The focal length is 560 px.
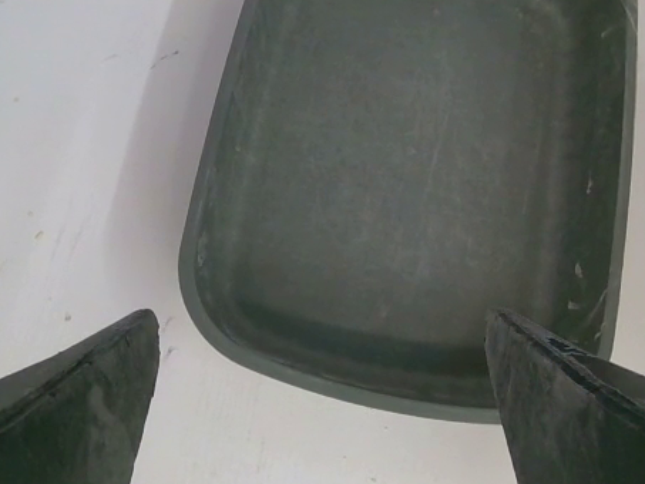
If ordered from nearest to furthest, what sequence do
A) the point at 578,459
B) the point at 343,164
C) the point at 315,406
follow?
the point at 578,459 → the point at 315,406 → the point at 343,164

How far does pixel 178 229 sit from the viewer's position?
367mm

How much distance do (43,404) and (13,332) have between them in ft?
0.951

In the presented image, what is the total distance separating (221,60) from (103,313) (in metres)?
0.194

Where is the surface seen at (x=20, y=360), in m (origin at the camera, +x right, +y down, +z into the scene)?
(-0.184, 0.072, 0.335)

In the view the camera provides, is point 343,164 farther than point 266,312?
Yes

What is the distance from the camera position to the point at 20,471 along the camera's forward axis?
3.26 inches

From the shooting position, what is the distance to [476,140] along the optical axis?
40.5cm

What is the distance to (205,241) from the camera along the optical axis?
320 mm

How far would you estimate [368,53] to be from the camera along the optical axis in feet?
1.354

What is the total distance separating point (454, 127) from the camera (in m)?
0.406

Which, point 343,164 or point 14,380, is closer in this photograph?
point 14,380

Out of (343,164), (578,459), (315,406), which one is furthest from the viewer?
(343,164)

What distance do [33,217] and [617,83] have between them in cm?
39.5

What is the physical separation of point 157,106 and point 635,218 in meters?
0.357

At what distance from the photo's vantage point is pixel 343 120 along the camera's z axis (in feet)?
1.302

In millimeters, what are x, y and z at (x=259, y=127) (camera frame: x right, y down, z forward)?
(-43, -79, 387)

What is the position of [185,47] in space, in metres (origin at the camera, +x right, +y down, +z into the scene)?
(-0.098, -0.139, 0.400)

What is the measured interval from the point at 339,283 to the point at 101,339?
25.3 cm

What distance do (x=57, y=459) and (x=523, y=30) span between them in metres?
0.445

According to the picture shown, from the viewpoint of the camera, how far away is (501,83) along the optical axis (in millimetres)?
420

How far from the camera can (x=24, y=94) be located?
1.240 ft

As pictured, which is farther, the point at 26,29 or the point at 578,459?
the point at 26,29
